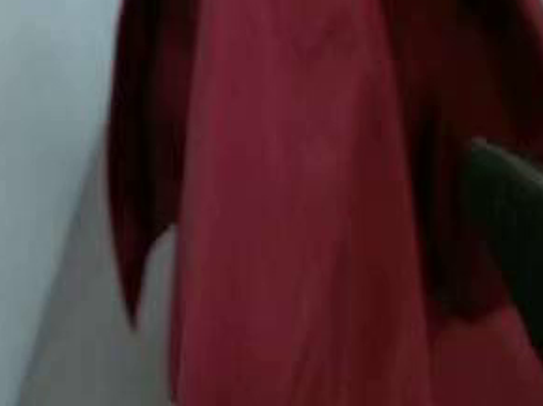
[request] From the camera, how far is the point at 44,320? No need to be exact. Reply in plain English.
[reply] Its depth is about 669 mm.
[request] Please tell me the depth of the point at 12,350 as seen from the camera. No need to be exact. Reply in plain English.
[reply] I'd say 608 mm.
[request] From where this photo was taken, how far away is the point at 19,198? No need to be exact. Reply in plain English.
[reply] Roughly 603 mm.
